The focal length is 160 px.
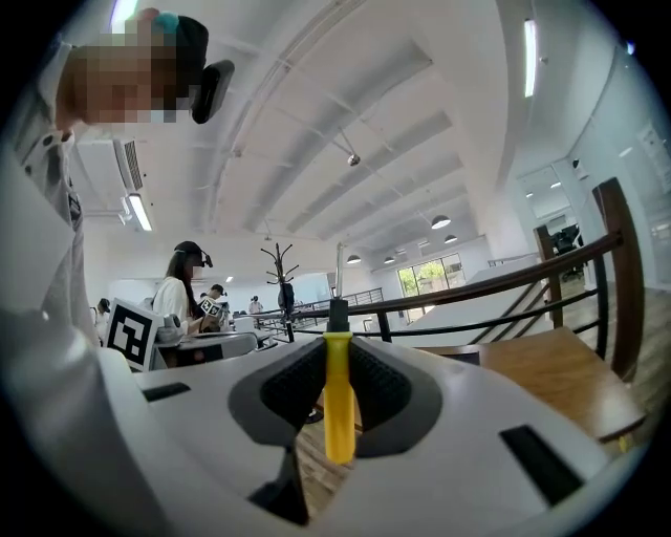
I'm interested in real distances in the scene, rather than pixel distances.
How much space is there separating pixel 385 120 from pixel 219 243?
5.483m

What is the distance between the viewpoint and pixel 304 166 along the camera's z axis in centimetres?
281.6

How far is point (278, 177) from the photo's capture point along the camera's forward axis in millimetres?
3173

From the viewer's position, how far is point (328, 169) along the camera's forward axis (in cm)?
332.2

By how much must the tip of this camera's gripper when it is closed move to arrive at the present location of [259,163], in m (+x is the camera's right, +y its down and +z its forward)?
(-1.512, -2.056, 2.523)

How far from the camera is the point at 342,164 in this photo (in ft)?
10.631

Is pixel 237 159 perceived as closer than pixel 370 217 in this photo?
Yes

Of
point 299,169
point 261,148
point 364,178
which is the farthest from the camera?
point 364,178

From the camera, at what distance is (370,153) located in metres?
3.018

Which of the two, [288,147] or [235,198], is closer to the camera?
[288,147]

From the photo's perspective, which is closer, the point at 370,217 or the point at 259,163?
the point at 259,163

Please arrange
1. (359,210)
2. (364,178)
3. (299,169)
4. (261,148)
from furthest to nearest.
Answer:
(359,210) → (364,178) → (299,169) → (261,148)

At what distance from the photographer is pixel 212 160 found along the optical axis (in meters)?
2.013

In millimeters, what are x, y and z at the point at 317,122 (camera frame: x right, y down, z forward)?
(-324, -2339, 2075)

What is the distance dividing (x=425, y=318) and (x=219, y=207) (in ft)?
16.742

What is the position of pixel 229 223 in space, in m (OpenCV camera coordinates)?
(-3.286, -1.256, 4.232)

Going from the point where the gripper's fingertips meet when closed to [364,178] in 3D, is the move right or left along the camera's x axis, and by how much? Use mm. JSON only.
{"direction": "right", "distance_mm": 681}

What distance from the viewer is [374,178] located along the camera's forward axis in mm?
3812

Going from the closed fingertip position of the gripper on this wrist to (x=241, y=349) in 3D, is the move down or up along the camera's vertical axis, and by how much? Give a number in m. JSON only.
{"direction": "down", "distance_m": 0.060}

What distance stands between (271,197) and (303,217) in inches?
60.70

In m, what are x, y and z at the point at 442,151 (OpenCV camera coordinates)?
(2.545, -2.731, 2.920)

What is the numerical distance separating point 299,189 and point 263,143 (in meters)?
1.618

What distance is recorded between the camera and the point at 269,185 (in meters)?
3.330

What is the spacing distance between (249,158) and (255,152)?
188mm

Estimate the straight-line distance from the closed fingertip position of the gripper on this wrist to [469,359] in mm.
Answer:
664

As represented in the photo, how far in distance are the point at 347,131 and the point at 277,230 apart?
404.7cm

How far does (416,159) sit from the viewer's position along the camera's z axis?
3.217 m
